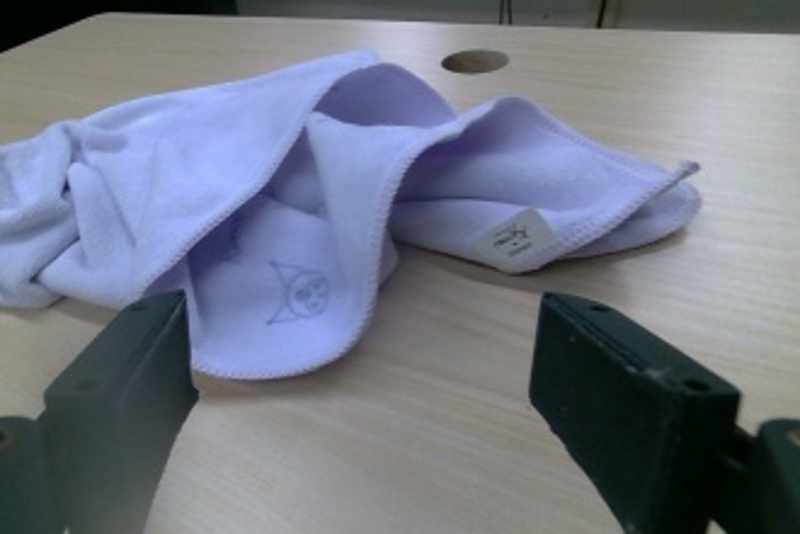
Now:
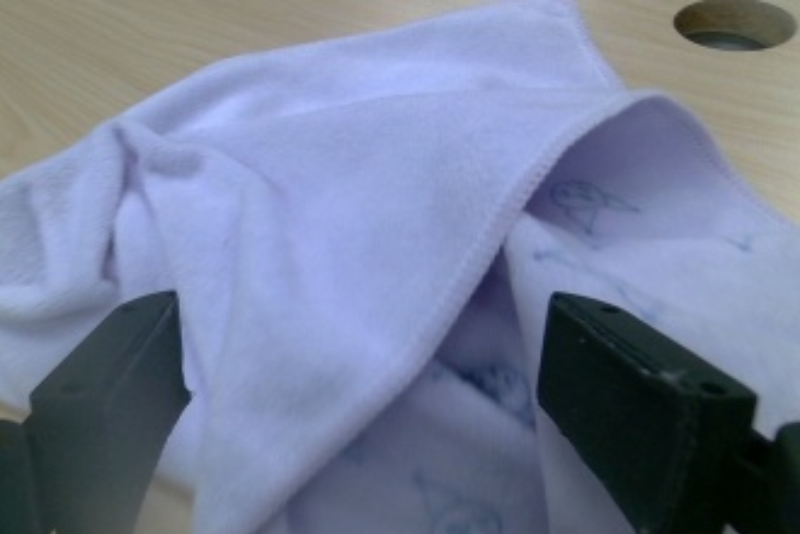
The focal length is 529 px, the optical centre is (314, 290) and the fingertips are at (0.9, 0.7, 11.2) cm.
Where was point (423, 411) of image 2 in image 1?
[271, 224]
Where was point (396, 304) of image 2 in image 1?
[254, 165]
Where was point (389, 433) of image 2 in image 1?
[253, 242]
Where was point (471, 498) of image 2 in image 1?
[308, 270]
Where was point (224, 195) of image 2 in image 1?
[143, 151]
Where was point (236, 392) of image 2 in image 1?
[156, 210]
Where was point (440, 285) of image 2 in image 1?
[271, 150]
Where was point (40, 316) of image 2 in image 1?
[17, 225]
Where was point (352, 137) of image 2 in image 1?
[227, 114]
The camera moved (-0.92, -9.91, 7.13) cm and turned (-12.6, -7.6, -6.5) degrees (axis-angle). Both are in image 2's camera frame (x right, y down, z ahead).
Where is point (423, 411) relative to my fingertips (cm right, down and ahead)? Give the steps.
Same point in image 1: (271, 224)
Lens distortion: small
With the camera's turn undone = (271, 224) rotated by (12.6, 7.6, 6.5) degrees = (356, 100)
Disparity in y = 100 - 411 = -311 px
Pixels from centre = 100 - 290 = -190 px
Depth = (focal length · move down - pixels from centre · move ahead) / disparity = (529 · (-9.91) - (-190) · 7.13) / (-311) = (-5242.39 - (-1354.7)) / (-311) = -3887.69 / (-311) = 12.5 cm
Right of the camera = (x - centre x) · depth / focal length = (423 - 314) · 12.5 / 529 = 2.6 cm
Down from the camera = (y - centre y) · depth / focal length = (411 - 290) · 12.5 / 529 = 2.9 cm
Offset = (right, down, depth) - fingertips = (2.6, 2.9, 12.5) - (0.9, 0.7, 11.2) = (1.7, 2.2, 1.3) cm
Would the fingertips close on that exact spot? no
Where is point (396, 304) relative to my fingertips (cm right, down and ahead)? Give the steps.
Same point in image 1: (254, 165)
Lens distortion: small
With the camera's turn undone = (254, 165) rotated by (12.6, 7.6, 6.5) degrees = (345, 32)
Disparity in y = 32 - 304 = -272 px
Pixels from centre = 32 - 290 = -258 px
Depth = (focal length · move down - pixels from centre · move ahead) / disparity = (529 · (-9.91) - (-258) · 7.13) / (-272) = (-5242.39 - (-1839.54)) / (-272) = -3402.85 / (-272) = 12.5 cm
Right of the camera = (x - centre x) · depth / focal length = (396 - 314) · 12.5 / 529 = 1.9 cm
Down from the camera = (y - centre y) · depth / focal length = (304 - 290) · 12.5 / 529 = 0.3 cm
Offset = (right, down, depth) - fingertips = (1.9, 0.3, 12.5) - (0.9, 0.7, 11.2) = (1.0, -0.4, 1.3) cm
Would the fingertips close on that exact spot? maybe
